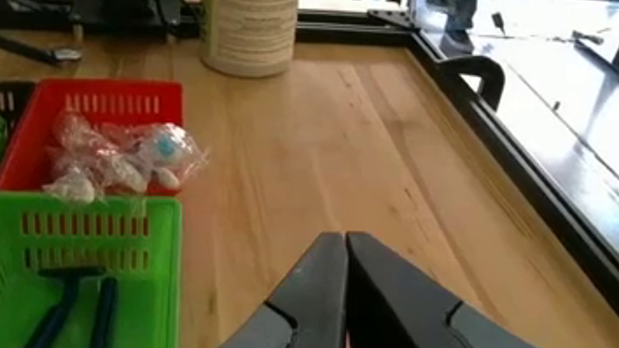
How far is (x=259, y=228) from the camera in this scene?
419 mm

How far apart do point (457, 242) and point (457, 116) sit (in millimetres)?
211

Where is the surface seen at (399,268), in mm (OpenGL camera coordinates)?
(14, -14, -87)

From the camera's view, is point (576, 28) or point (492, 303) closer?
point (492, 303)

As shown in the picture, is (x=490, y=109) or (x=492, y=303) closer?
(x=492, y=303)

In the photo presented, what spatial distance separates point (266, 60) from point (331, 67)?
0.095 m

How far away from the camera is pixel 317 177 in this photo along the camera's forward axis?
0.482m

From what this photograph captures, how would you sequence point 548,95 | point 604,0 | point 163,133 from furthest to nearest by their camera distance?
point 604,0
point 548,95
point 163,133

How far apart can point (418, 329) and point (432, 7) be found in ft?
10.912

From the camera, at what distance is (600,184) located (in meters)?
2.156

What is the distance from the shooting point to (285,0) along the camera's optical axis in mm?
584

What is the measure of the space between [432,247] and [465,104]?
23.8cm

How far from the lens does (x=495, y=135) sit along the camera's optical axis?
1.820 ft

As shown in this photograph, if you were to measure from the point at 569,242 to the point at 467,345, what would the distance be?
1.391 ft

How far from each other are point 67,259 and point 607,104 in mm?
2976

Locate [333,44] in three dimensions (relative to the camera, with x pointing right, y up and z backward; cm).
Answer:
(3.1, 16.9, -73.1)

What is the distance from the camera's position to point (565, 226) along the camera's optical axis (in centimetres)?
45.2

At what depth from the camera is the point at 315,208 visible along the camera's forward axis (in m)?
0.446

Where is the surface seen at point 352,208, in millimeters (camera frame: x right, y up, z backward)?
(34, -27, -452)

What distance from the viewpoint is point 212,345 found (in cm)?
32.9

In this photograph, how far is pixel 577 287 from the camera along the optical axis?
16.25 inches

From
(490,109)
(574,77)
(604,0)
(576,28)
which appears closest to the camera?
(490,109)

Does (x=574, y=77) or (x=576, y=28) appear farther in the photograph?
(x=576, y=28)
